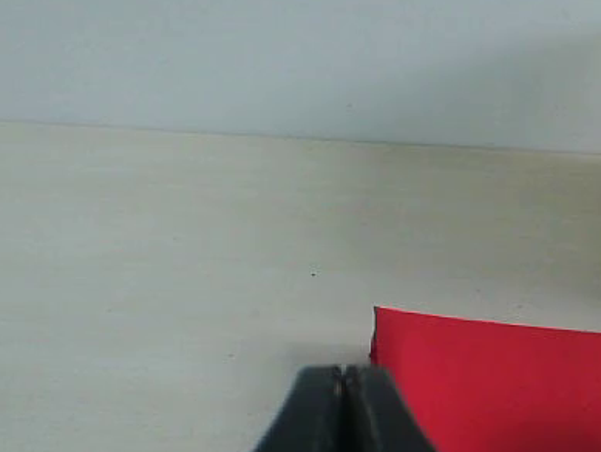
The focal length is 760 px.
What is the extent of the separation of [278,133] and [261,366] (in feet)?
1.04

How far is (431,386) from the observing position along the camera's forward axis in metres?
0.39

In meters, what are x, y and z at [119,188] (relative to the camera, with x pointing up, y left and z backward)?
(0.030, 0.141, -0.604)

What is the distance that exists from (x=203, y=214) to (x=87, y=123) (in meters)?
0.21

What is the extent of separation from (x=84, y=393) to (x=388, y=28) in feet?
1.28

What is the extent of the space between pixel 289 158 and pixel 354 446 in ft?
1.86

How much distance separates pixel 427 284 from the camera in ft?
1.60

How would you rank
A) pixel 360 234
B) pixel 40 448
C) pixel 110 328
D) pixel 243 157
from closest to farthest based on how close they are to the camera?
pixel 40 448
pixel 110 328
pixel 360 234
pixel 243 157

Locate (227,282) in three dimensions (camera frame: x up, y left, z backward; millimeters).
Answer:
(-36, 46, -491)

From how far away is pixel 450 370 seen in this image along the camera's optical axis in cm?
39.7

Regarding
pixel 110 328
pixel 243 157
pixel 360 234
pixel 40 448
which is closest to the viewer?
pixel 40 448

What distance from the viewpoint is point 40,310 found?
466 mm

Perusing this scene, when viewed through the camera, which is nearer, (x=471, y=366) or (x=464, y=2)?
(x=471, y=366)

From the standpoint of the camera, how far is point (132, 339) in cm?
44.2

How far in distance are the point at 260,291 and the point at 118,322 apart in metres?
0.09

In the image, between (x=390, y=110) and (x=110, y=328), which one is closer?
(x=110, y=328)

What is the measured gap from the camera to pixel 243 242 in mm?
535

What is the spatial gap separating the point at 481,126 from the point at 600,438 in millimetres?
360

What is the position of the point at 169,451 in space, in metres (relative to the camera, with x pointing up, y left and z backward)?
(-0.108, 0.063, -0.371)

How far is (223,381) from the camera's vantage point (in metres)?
0.41

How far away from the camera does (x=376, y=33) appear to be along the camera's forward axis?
0.64 metres

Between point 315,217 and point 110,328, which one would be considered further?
point 315,217

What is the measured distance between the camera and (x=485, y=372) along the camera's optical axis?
0.40 m
